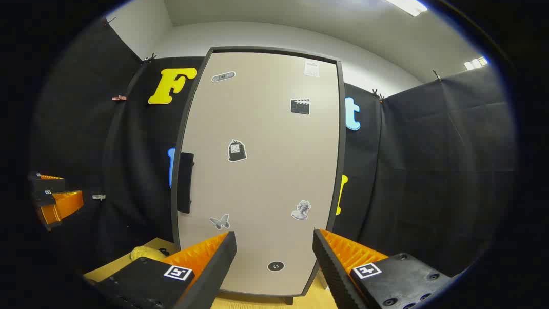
Can you estimate how far the tall beige cabinet door @ (259, 175) is from the point at (303, 57), in centimeters? Tell me briefly.
Just about 39.2 cm.

Which one is closer up, the point at (270, 206) or the point at (400, 99)? Tell me briefly.
The point at (270, 206), by the look of it.

Need depth of the tall beige cabinet door @ (259, 175) from the camera. Answer in centimeters. Tell me briefly.
The tall beige cabinet door @ (259, 175) sits about 34.8 cm away.

